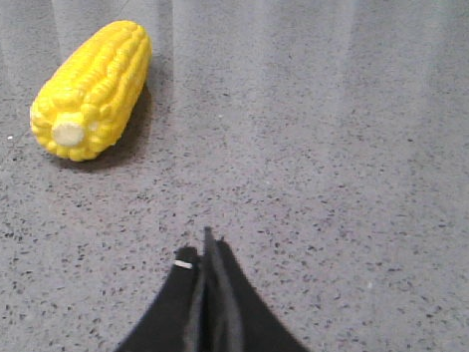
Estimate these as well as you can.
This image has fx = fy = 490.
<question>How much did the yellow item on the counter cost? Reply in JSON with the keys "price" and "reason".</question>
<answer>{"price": null, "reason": "The photo doesn't show what it cost, so I can't tell."}</answer>
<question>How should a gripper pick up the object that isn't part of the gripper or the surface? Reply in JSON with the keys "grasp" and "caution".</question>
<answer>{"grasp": "Close the jaws across its narrow width, near the middle of its length.", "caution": "Its sides are rounded, so it may roll; grip gently but firmly."}</answer>
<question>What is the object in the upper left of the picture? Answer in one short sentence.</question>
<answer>It looks like an ear of corn, possibly a toy one.</answer>
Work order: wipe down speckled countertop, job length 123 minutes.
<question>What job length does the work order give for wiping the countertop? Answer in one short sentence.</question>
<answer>The work order gives a job length of 123 minutes.</answer>
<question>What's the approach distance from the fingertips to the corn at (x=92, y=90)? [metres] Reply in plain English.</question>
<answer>About 0.150 metres along the axis.</answer>
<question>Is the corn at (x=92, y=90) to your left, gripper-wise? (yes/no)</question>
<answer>Yes</answer>
